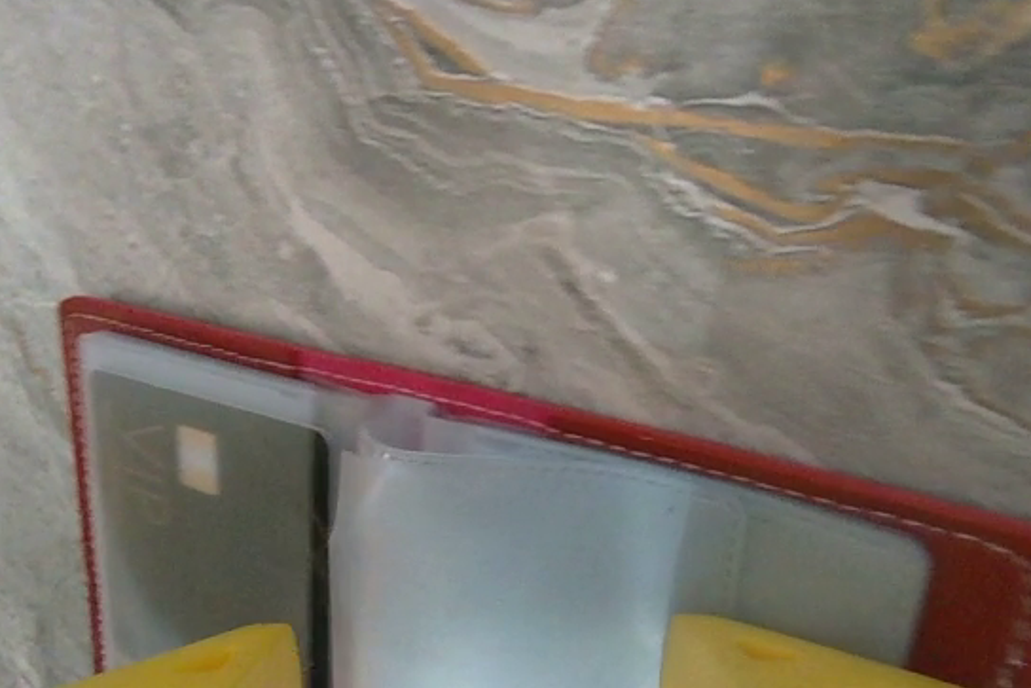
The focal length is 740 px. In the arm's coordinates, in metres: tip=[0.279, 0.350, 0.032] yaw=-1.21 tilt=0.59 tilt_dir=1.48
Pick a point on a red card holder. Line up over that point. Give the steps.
Red card holder: at (997, 609)
Spot straight below the gripper: (511, 628)
Offset right in the image ≈ 0.053 m
Offset up in the image ≈ 0.013 m
Image right, in the arm's axes = (cos(yaw), sin(yaw)) = (cos(-1.21), sin(-1.21)) = (0.353, -0.936)
Image up, in the arm's axes = (-sin(yaw), cos(yaw)) = (0.936, 0.353)
Move = offset right × image right + offset up × image up = 0.053 × (0.353, -0.936) + 0.013 × (0.936, 0.353) = (0.031, -0.045) m
Target = tip + move = (0.279, 0.350) + (0.031, -0.045) = (0.310, 0.305) m
Length of the move = √(0.031² + (-0.045)²) = 0.055 m
Lined up before the move (within 0.02 m)? 0.055 ≥ 0.02, so no
